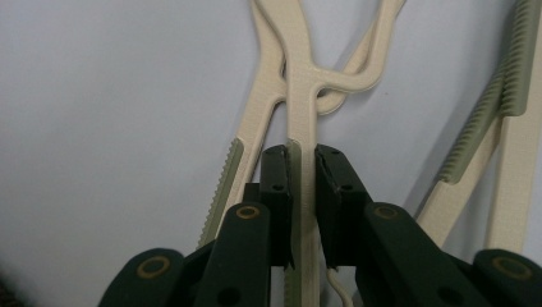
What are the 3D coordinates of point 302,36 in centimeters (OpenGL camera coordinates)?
(1.1, 4.1, -9.6)

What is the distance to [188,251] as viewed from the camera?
0.359ft

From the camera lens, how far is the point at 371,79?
0.351ft

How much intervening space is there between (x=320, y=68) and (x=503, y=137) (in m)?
0.065

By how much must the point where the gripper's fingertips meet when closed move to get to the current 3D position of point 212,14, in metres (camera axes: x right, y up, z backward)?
(-0.034, 0.066, -0.003)

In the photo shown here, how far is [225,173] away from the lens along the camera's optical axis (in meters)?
0.108

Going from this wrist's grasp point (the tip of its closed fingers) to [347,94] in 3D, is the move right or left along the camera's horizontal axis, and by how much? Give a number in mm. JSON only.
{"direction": "right", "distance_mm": 20}

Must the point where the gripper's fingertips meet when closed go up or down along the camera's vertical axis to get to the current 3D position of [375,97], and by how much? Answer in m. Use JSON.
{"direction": "up", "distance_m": 0.030}

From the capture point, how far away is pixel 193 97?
0.374 ft

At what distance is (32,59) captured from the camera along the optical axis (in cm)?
11.8

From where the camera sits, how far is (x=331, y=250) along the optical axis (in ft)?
0.241

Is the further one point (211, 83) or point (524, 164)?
point (211, 83)

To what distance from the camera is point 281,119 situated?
0.366 ft

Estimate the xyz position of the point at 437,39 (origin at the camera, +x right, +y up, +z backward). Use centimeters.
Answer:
(6.7, 4.6, -11.1)

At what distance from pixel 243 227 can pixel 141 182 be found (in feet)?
0.226

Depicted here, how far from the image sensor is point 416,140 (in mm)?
108

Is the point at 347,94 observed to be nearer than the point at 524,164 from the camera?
No

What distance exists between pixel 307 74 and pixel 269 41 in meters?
0.027

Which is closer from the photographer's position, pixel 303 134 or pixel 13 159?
pixel 303 134

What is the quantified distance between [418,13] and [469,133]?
52 millimetres

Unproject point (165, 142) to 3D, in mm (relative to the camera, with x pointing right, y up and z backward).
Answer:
(-43, 5, -113)

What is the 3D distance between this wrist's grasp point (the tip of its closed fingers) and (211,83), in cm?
5.0

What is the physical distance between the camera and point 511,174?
85mm

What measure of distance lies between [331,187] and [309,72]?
4.2 centimetres

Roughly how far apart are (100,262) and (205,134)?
6.7cm
